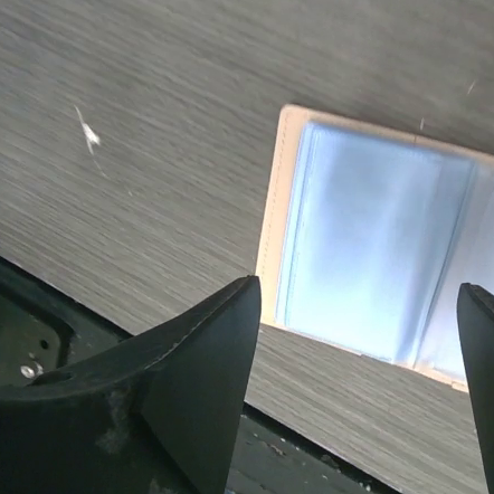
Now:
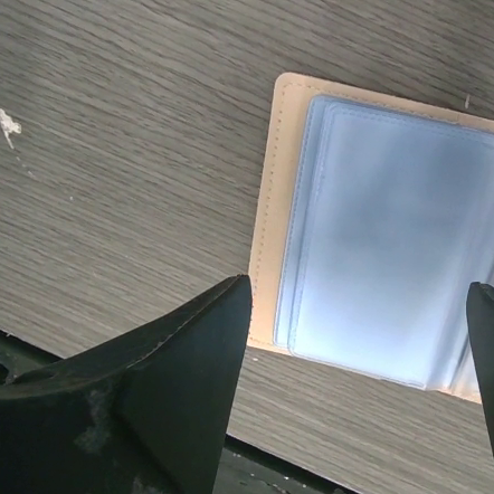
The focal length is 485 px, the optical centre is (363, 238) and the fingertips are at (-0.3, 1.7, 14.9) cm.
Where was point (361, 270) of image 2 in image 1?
[342, 261]
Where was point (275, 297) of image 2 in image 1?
[276, 280]
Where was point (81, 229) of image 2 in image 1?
[135, 218]
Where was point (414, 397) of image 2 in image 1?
[387, 371]
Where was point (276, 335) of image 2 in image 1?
[276, 313]
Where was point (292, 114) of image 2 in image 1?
[291, 135]
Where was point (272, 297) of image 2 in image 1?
[274, 280]
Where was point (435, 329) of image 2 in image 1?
[399, 314]
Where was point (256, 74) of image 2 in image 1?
[267, 101]
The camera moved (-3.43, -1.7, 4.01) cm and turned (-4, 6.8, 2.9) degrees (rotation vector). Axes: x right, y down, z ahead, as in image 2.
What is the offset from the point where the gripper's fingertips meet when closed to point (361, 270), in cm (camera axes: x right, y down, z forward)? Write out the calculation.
Match in image 1: (342, 261)
Lens distortion: small
Without the rotation = (342, 261) rotated by (4, -6.8, -2.9) degrees = (284, 230)
Disparity in x = 284 - 361 = -77 px
Pixels from centre = 284 - 363 = -79 px
Depth = (focal length * move right - pixels from centre * move ahead) / disparity = (485 * (-3.43) - (-79) * 4.01) / (-77) = (-1663.55 - (-316.79)) / (-77) = -1346.76 / (-77) = 17.5 cm
Right of the camera = (x - centre x) * depth / focal length = (361 - 363) * 17.5 / 485 = -0.1 cm
Down from the camera = (y - centre y) * depth / focal length = (270 - 238) * 17.5 / 485 = 1.2 cm
Offset = (right, down, depth) - fingertips = (-0.1, 1.2, 17.5) - (-0.3, 1.7, 14.9) = (0.2, -0.5, 2.6) cm
Is that point where the fingertips would close? no
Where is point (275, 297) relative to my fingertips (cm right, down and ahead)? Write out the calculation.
Match in image 1: (276, 280)
Lens distortion: small
Without the rotation = (276, 280) rotated by (4, -6.8, -2.9) degrees = (217, 253)
Disparity in x = 217 - 275 = -58 px
Pixels from centre = 217 - 363 = -146 px
Depth = (focal length * move right - pixels from centre * move ahead) / disparity = (485 * (-3.43) - (-146) * 4.01) / (-58) = (-1663.55 - (-585.46)) / (-58) = -1078.09 / (-58) = 18.6 cm
Right of the camera = (x - centre x) * depth / focal length = (275 - 363) * 18.6 / 485 = -3.4 cm
Down from the camera = (y - centre y) * depth / focal length = (297 - 238) * 18.6 / 485 = 2.3 cm
Offset = (right, down, depth) - fingertips = (-3.4, 2.3, 18.6) - (-0.3, 1.7, 14.9) = (-3.1, 0.6, 3.7) cm
Is that point where the fingertips would close? no
